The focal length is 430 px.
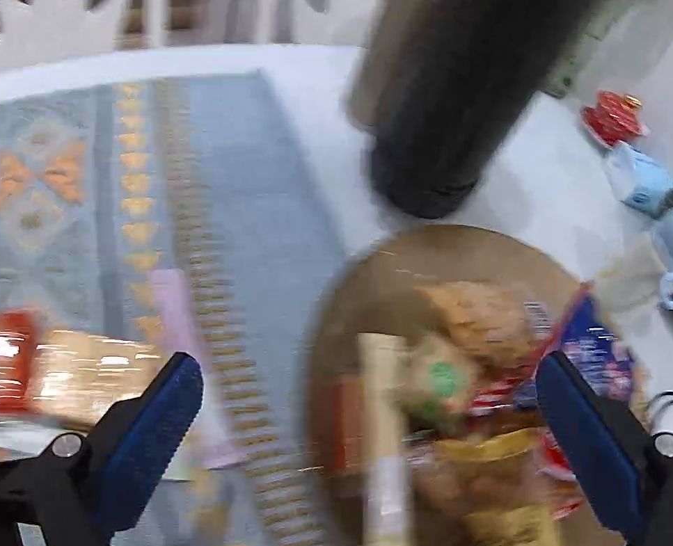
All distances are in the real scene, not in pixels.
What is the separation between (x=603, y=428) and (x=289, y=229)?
0.297 meters

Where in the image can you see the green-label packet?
(438,383)

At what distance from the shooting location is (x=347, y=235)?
35.9cm

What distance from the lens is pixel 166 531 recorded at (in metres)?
0.210

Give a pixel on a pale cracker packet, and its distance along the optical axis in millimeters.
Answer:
(96, 383), 213 millimeters

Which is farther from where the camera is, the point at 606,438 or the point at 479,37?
the point at 479,37

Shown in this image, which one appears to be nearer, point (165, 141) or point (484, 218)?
point (165, 141)

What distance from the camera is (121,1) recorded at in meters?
0.450

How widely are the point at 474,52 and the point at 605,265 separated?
1.127 feet

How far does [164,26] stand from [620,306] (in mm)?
673

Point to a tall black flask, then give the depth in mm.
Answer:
(507,7), 198 mm

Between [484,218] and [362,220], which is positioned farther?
[484,218]

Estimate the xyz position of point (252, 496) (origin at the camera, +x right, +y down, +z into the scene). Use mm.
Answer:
(-54, 138, 237)

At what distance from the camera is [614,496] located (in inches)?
2.53

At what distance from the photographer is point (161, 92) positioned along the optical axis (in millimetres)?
394

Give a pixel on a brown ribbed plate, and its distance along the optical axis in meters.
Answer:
[360,286], 0.255 meters

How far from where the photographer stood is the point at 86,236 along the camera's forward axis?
0.294 meters

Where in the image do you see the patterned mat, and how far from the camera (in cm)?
[89, 181], 31.9 cm

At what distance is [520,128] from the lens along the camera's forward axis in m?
0.549

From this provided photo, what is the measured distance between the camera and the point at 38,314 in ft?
0.831

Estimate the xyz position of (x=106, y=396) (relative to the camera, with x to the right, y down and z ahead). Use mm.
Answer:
(-131, 71, 212)

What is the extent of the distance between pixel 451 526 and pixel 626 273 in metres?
0.296
